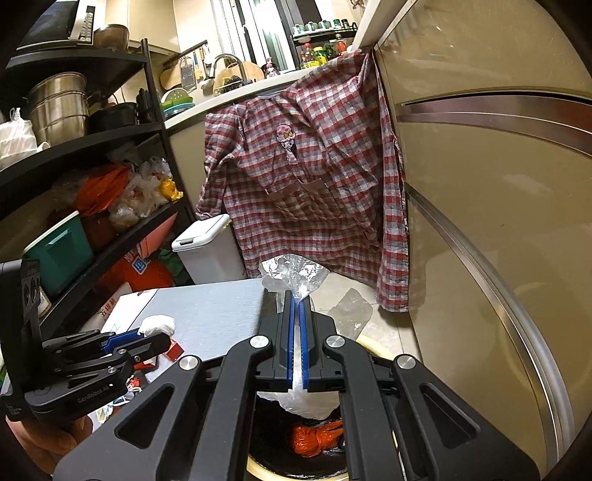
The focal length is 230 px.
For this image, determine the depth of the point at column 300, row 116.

630 millimetres.

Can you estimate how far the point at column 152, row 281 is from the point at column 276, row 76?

900 millimetres.

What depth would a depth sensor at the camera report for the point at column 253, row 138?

798 millimetres.

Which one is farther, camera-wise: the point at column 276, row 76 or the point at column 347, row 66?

The point at column 276, row 76.

